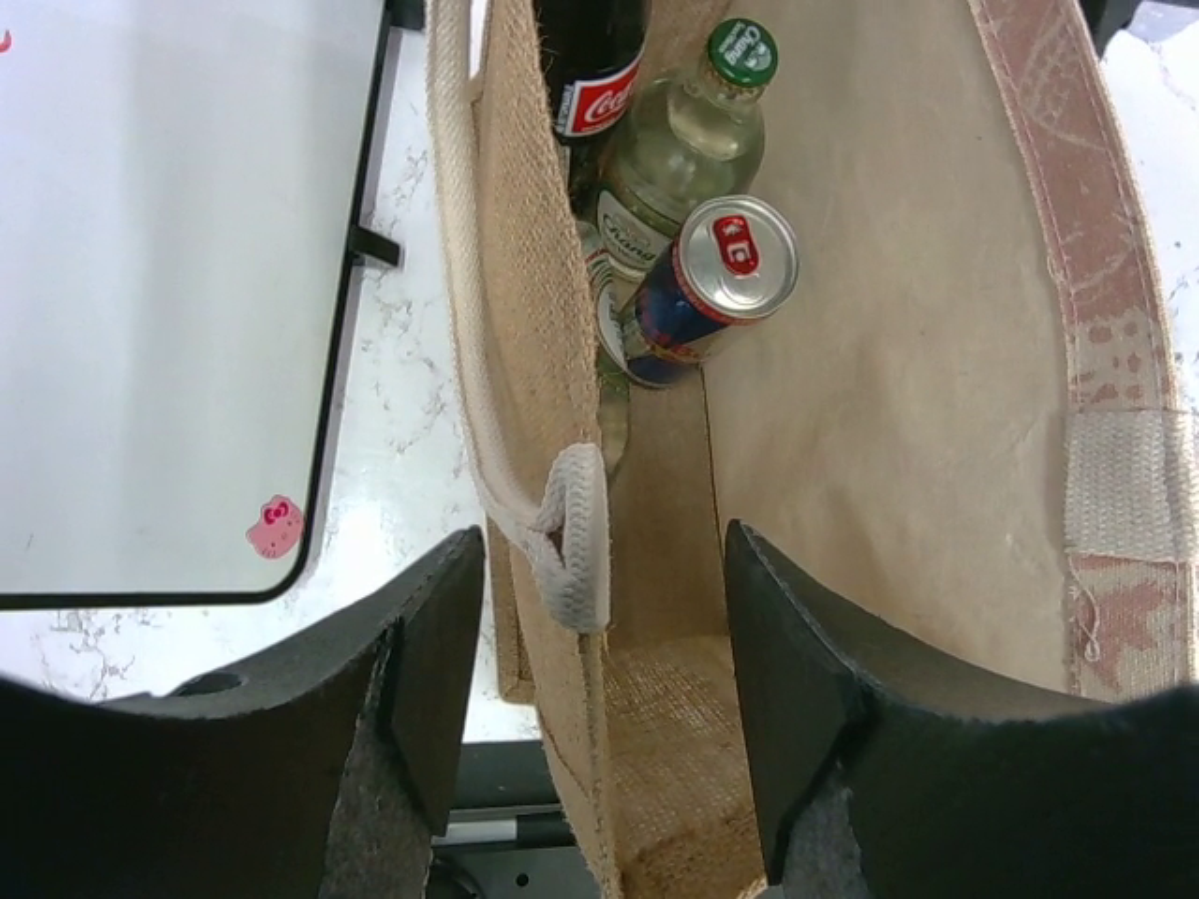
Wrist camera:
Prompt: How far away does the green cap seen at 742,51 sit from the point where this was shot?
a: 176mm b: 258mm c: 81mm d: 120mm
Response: b: 258mm

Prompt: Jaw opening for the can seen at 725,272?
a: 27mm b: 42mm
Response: b: 42mm

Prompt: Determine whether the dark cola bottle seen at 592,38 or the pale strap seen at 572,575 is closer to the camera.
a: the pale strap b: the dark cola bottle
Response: a: the pale strap

